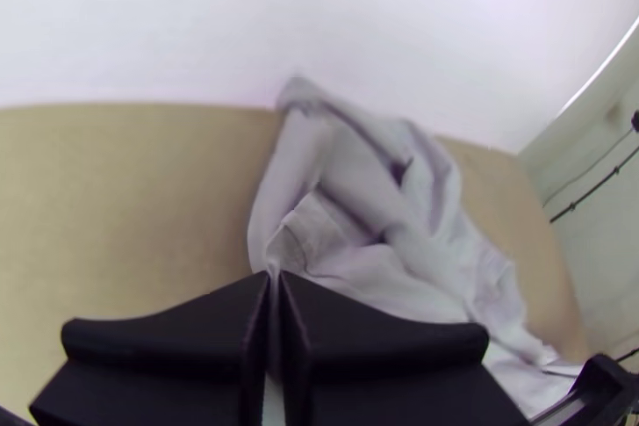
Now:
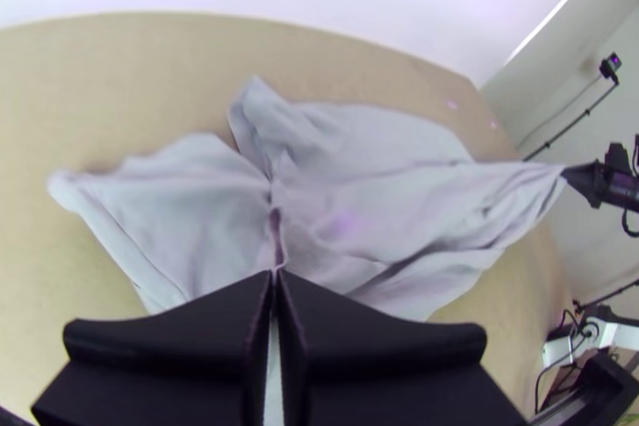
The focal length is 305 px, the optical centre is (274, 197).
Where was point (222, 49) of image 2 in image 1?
[148, 218]
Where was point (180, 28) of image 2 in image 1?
[76, 158]
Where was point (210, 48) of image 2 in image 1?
[123, 218]
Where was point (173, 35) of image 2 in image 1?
[58, 182]
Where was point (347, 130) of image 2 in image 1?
hidden
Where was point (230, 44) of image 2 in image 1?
[167, 198]
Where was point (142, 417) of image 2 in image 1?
on the gripper
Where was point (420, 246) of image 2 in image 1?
out of view
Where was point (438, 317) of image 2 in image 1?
out of view
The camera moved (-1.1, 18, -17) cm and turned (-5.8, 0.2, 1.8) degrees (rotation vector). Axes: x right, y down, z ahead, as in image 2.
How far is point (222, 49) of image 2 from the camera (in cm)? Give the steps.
Same point in image 1: (148, 218)
Lens distortion: too large to triangulate
Depth by eye ≈ 33.8 cm
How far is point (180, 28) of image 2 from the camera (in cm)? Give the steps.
Same point in image 1: (76, 158)
Lens distortion: too large to triangulate
Depth by eye ≈ 33.3 cm
